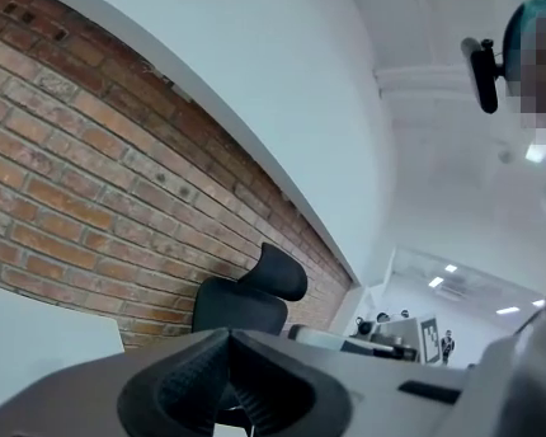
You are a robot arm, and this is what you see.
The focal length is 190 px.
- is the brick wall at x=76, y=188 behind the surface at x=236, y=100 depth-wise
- nope
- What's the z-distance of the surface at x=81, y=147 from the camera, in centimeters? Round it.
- Close to 30 centimeters.
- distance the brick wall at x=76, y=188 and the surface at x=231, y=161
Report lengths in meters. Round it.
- My estimate is 0.49 meters.
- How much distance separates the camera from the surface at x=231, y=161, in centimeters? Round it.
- Estimated at 66 centimeters.
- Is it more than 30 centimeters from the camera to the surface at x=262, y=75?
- yep
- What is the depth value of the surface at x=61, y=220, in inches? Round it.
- About 11 inches from the camera.
